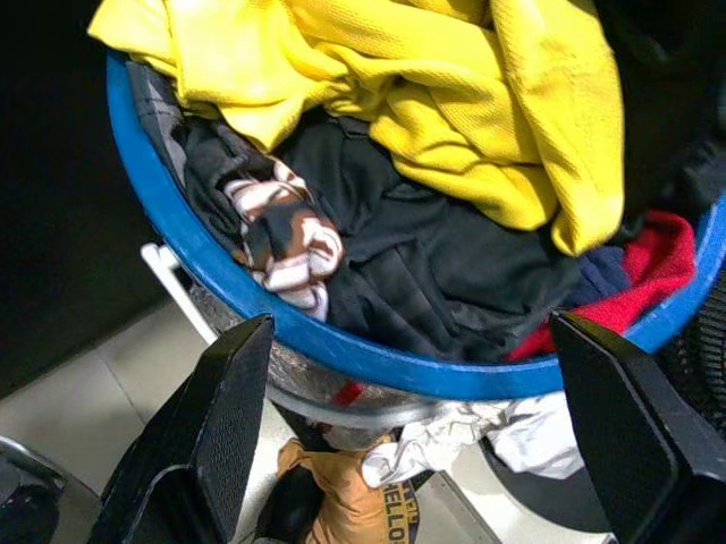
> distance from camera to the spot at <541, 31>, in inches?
That's 6.4 in.
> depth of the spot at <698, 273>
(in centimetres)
It's roughly 19.7 cm from the lens.
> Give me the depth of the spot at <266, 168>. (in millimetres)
That's 188 mm.
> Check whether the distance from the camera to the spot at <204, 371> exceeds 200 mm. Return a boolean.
False
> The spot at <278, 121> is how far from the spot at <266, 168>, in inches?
Best guess: 0.9 in.
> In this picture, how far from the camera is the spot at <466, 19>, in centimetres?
Maybe 18.1 cm.
